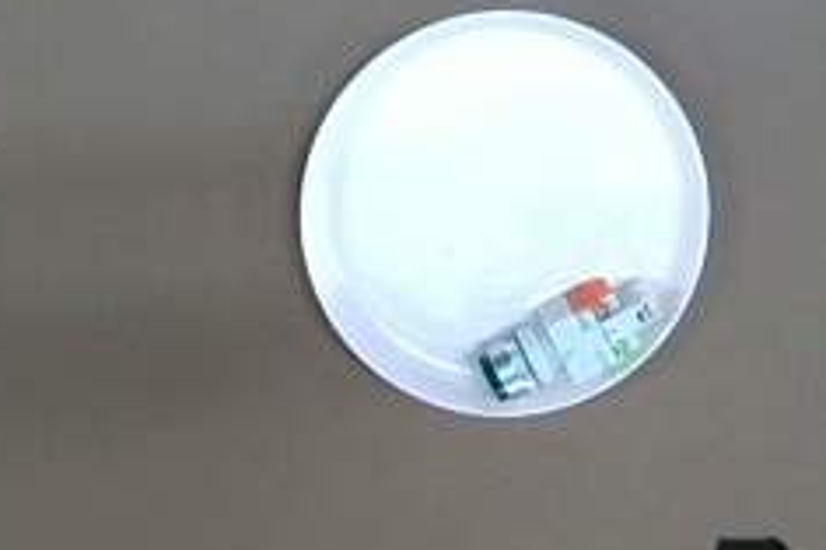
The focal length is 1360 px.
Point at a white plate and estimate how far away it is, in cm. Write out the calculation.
Pixel: (505, 159)
Edges: (302, 213), (708, 213)
Size in pixels = 708 - 302 = 406 px
Real size ≈ 18.5 cm
Distance from the camera = focal length · real size / size in pixels = 1360 · 18.5 / 406 = 62.0 cm
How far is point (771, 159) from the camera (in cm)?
62.8
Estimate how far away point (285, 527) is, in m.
0.638
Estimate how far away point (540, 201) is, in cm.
62.5
